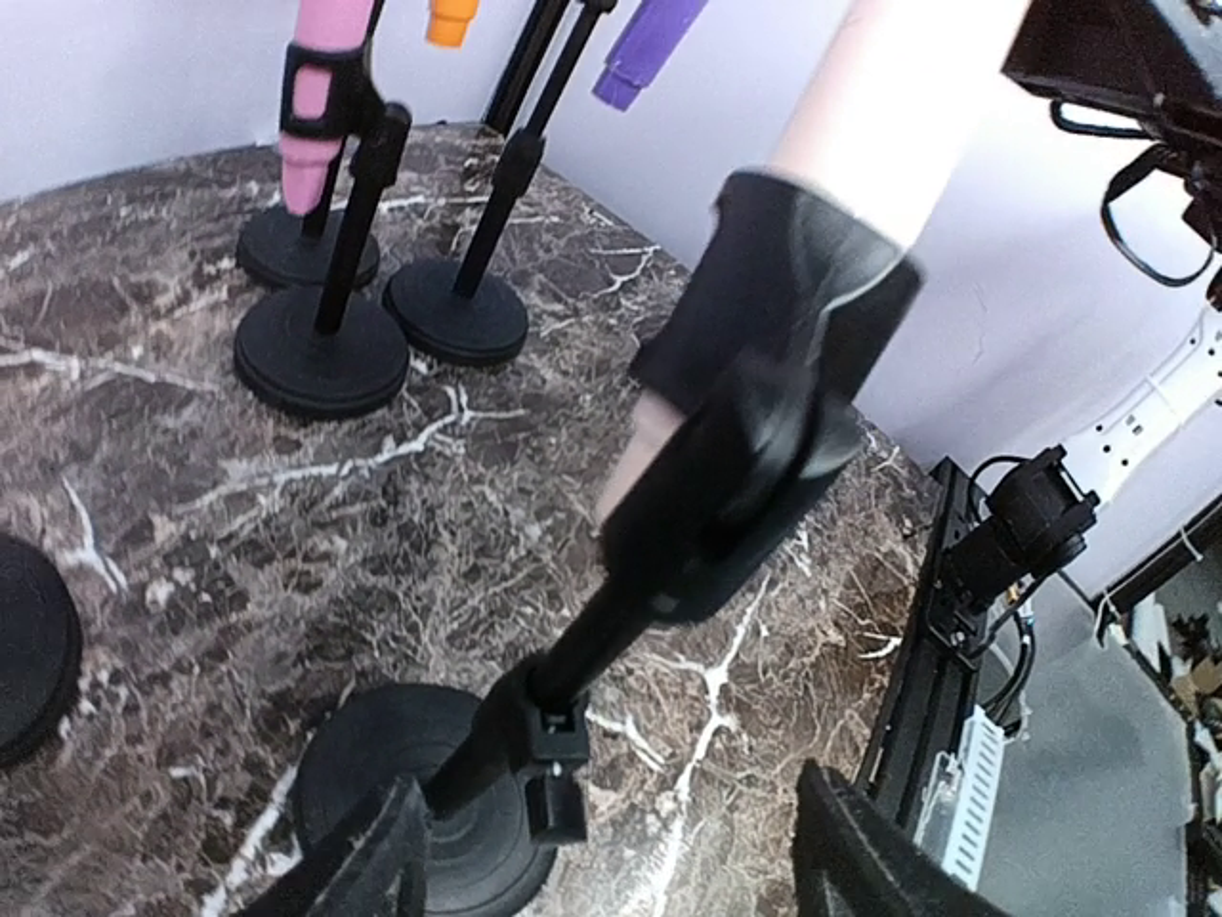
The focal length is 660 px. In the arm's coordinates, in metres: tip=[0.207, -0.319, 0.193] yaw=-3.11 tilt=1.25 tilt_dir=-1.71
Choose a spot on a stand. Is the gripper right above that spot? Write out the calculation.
Stand: at (464, 316)
Spot straight below the gripper: (401, 901)
Offset right in the picture ≈ -0.024 m, ignoring height (the point only appears right of the landing spot because of the viewpoint)
Offset up in the picture ≈ 0.354 m
Picture right, in the arm's axes = (cos(yaw), sin(yaw)) = (cos(-3.11), sin(-3.11)) = (-1.000, -0.032)
Picture up, in the arm's axes = (-sin(yaw), cos(yaw)) = (0.032, -1.000)
Move = offset right × picture right + offset up × picture up = -0.024 × (-1.000, -0.032) + 0.354 × (0.032, -1.000) = (0.035, -0.353) m
New position = tip + move = (0.207, -0.319) + (0.035, -0.353) = (0.242, -0.672) m
Distance to move = √(0.035² + (-0.353)²) = 0.355 m
Lined up (within 0.02 m)? 0.355 ≥ 0.02, so no
